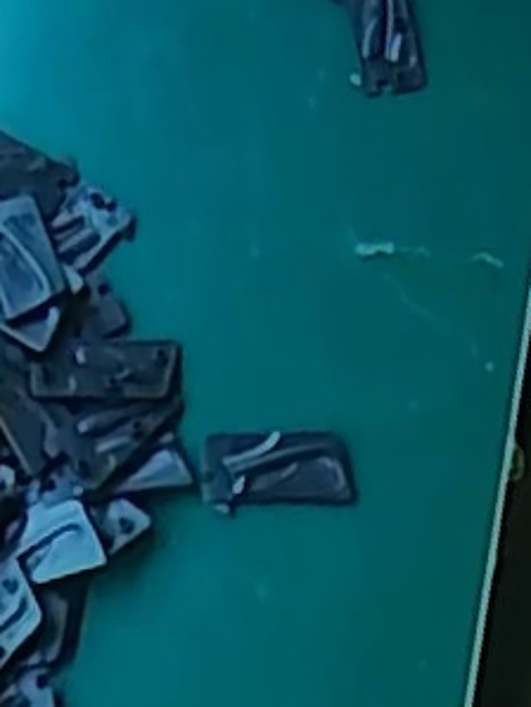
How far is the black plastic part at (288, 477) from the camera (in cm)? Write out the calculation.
Edge pixels: (200, 474), (352, 467)
Physical span ≈ 3.6 cm
Span in pixels = sqrt((352 - 200)^2 + (474 - 467)^2) = 152 px
Focal length ≈ 1430 px
Depth = focal length * physical span / span in pixels = 1430 * 3.6 / 152 = 33.9 cm
